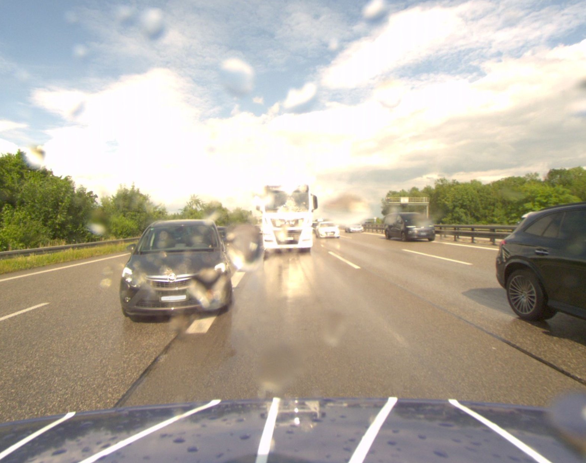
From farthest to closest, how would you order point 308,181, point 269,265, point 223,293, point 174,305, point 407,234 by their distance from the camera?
point 407,234 > point 308,181 > point 269,265 > point 223,293 > point 174,305

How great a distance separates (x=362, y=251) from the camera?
17.5 metres

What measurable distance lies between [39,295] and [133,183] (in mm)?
28179

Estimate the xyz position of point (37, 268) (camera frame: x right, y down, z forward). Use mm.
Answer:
(-10666, 1541, 13825)

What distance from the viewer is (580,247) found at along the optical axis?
16.2 feet

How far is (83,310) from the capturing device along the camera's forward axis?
22.3 ft

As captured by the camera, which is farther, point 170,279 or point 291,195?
point 291,195

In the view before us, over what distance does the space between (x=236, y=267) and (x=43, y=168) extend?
85.1 ft

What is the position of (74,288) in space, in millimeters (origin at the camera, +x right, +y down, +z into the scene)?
(-6127, 1582, 9366)

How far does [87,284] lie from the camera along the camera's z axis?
9855 millimetres

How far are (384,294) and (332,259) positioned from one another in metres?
6.68

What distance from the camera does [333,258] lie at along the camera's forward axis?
48.6 feet

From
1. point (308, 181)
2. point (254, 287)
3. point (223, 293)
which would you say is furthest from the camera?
point (308, 181)

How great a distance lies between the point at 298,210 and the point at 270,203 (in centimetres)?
175

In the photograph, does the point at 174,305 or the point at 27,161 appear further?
the point at 27,161

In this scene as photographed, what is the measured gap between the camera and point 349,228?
139 ft

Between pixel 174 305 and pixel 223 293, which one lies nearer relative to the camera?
pixel 174 305

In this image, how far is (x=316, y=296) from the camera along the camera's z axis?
7.67m

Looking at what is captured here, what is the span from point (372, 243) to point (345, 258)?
8.29 m

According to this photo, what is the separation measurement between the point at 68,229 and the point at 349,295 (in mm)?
20846

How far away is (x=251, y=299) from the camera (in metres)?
7.45

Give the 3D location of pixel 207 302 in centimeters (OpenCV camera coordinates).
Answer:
(-130, 106, 511)

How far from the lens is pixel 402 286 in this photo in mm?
8345
